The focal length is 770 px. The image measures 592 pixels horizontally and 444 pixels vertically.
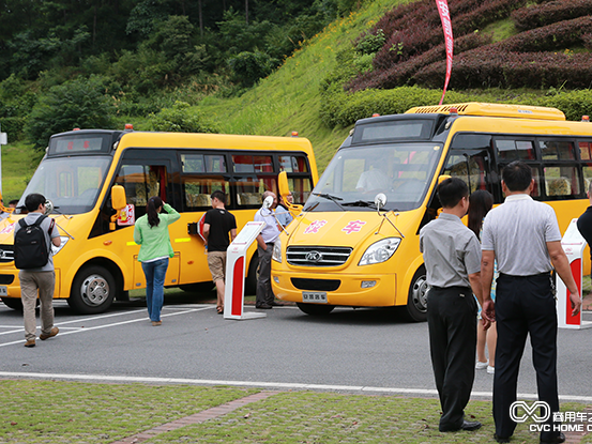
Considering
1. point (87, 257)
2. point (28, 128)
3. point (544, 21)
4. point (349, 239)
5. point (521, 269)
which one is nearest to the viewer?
point (521, 269)

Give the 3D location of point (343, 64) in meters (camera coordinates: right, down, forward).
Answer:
(1.90, -6.35, 31.14)

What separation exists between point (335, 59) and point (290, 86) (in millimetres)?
2661

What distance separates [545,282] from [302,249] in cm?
622

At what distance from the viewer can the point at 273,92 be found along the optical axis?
36.5 m

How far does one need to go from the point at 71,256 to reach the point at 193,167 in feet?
9.83

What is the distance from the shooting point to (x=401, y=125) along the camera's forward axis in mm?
12097

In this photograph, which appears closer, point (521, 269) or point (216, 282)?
point (521, 269)

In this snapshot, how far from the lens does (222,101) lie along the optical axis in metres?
45.4

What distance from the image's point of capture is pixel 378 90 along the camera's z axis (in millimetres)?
25464

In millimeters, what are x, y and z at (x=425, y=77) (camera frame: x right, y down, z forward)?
(4198, -4683, 24984)

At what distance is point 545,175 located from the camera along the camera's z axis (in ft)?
44.8

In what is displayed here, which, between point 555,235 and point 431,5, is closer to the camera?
point 555,235

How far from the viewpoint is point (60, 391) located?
23.2ft

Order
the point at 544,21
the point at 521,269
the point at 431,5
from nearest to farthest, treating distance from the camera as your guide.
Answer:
1. the point at 521,269
2. the point at 544,21
3. the point at 431,5

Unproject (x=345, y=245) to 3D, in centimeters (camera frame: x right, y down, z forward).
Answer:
(69, 33, 1076)

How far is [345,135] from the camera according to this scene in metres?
25.2

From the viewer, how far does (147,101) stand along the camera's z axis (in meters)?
56.6

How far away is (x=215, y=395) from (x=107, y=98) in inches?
1516

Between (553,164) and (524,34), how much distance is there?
11.9 metres

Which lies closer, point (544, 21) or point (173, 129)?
point (544, 21)

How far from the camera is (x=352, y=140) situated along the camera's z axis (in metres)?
12.6

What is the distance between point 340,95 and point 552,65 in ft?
24.9
